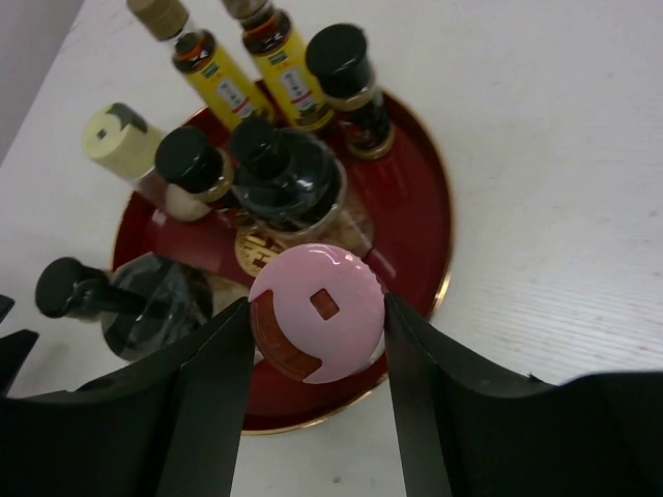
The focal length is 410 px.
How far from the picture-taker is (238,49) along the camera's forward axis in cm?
43.7

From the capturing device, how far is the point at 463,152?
1.038 ft

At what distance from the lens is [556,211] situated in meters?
0.280

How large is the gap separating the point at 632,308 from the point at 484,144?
0.494 ft

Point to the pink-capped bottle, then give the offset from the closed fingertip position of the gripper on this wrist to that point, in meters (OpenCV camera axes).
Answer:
(322,322), offset (0.001, 0.004, -0.015)

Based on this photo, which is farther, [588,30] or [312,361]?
[588,30]

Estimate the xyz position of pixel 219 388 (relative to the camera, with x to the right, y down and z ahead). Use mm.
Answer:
(-27, 32, 96)

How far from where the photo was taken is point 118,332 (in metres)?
0.227

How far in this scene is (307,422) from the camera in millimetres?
263

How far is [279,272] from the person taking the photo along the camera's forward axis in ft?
0.456

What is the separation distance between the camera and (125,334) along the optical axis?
0.739ft

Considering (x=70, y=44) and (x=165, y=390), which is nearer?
(x=165, y=390)

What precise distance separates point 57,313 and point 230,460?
0.700 ft

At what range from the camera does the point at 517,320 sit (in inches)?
10.55

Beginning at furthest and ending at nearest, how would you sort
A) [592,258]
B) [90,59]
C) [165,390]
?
[90,59], [592,258], [165,390]

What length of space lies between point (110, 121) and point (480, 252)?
283mm

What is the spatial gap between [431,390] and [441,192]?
24.4 centimetres

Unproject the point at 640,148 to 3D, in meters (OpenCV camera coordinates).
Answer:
(0.210, -0.071, 0.276)
